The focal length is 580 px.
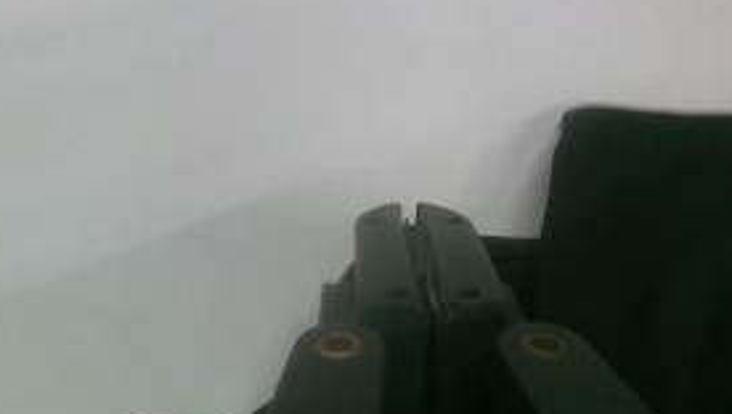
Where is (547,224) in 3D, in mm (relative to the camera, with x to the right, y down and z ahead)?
(43, 4, 137)

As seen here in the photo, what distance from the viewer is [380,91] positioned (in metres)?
0.15

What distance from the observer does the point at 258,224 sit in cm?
13.0

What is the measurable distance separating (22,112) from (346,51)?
0.08 m

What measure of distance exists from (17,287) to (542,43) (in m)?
0.15

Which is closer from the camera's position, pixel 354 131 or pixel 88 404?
pixel 88 404

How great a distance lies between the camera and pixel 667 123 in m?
0.17

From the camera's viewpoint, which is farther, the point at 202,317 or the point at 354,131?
the point at 354,131

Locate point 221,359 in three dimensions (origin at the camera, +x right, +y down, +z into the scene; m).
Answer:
(-0.030, 0.031, 0.116)

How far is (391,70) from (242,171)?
0.166ft

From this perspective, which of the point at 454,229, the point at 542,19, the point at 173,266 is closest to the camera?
the point at 454,229

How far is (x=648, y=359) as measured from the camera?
0.12 metres

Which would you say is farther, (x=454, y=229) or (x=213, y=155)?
(x=213, y=155)

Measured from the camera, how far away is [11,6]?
5.44 inches

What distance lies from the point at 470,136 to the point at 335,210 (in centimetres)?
4.4

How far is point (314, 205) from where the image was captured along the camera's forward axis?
5.30 inches

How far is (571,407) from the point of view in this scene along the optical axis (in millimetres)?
60

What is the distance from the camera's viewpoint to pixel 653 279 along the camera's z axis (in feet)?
0.44

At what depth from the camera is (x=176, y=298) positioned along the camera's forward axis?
0.12 m

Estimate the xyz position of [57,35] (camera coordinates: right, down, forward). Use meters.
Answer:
(-0.075, -0.041, 0.138)

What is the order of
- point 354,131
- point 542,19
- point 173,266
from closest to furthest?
point 173,266, point 354,131, point 542,19

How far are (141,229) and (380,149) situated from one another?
60 mm

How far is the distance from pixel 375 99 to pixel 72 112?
73mm
